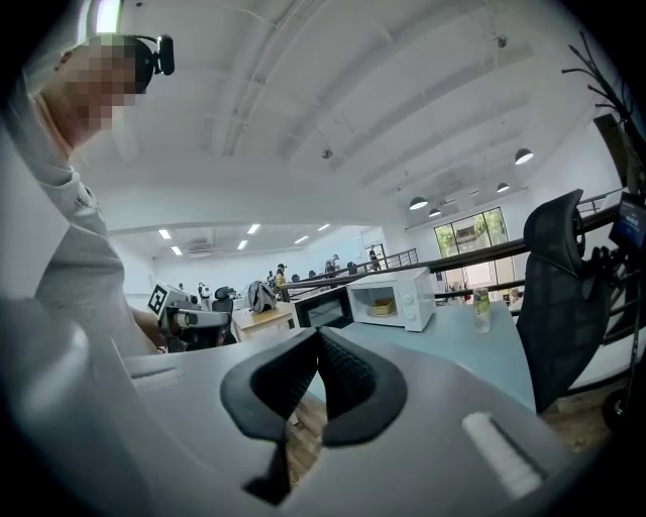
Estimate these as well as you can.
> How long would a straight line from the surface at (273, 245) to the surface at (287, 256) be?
The distance is about 0.739 metres.
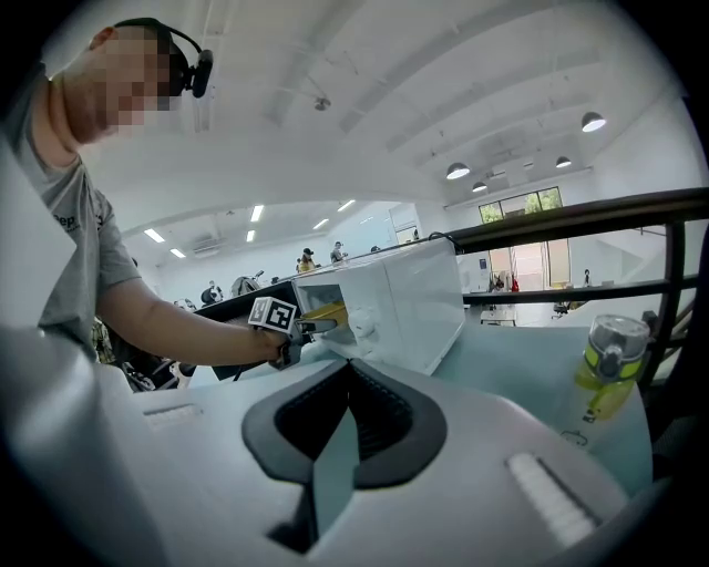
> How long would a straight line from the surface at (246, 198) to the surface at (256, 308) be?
The distance is about 2.447 metres.
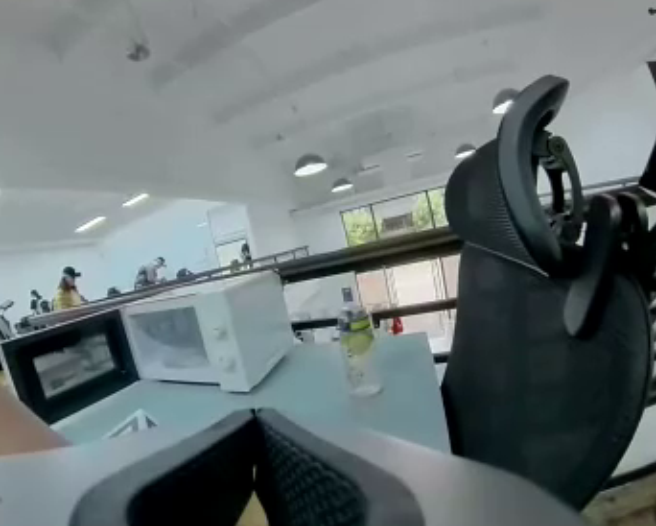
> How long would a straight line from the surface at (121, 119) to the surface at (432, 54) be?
The distance is about 4.716 metres.
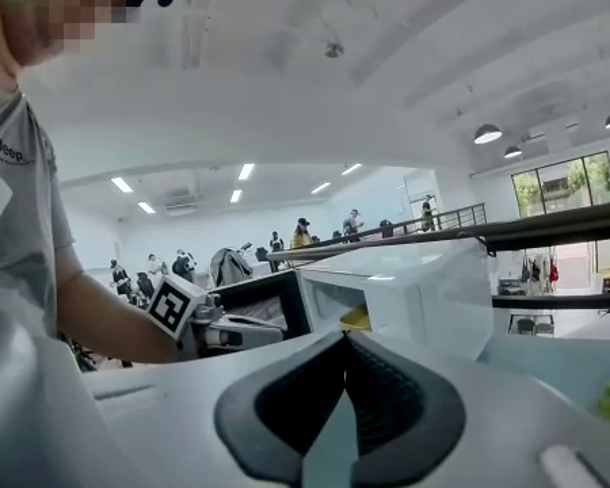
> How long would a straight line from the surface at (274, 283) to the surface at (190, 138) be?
The distance is about 2.371 metres.
